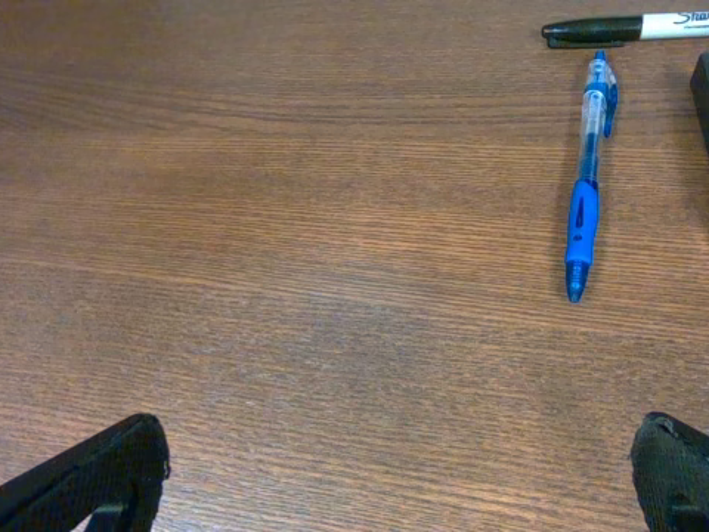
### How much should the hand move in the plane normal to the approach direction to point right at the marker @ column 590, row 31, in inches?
Shift 3.9 inches to the right and 2.9 inches up.

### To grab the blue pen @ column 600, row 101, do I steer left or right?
Right!

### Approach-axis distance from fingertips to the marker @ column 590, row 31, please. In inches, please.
The marker @ column 590, row 31 is 8.5 inches ahead.

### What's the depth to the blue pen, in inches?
It's 9.2 inches away.

